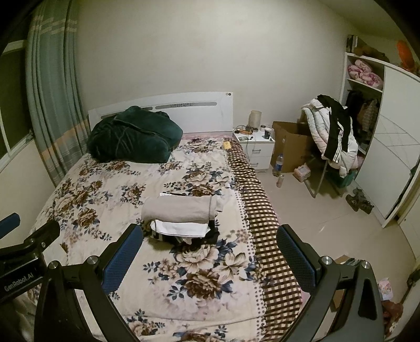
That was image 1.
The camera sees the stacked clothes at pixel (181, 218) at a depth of 2.2 feet.
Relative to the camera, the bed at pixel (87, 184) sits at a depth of 3.4 feet.
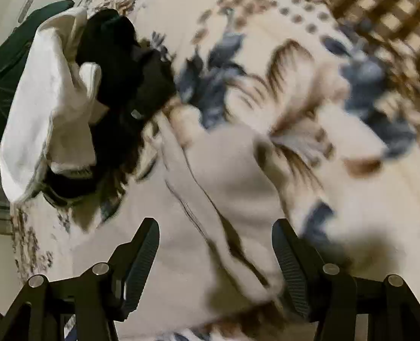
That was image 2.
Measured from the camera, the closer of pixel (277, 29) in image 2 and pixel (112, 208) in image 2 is pixel (277, 29) in image 2.
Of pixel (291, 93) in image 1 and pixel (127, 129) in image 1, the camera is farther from pixel (291, 93) in image 1.
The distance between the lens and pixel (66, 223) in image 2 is 1.4 feet.
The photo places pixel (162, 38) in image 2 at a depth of 1.0 feet.
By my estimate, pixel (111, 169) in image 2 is 1.1 feet from the camera.
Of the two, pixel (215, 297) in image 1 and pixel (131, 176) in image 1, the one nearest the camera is pixel (215, 297) in image 1.
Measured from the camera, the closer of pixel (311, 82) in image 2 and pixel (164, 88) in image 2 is pixel (311, 82) in image 2.
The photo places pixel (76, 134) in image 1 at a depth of 4.6 feet.
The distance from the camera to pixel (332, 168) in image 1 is 4.9 feet.
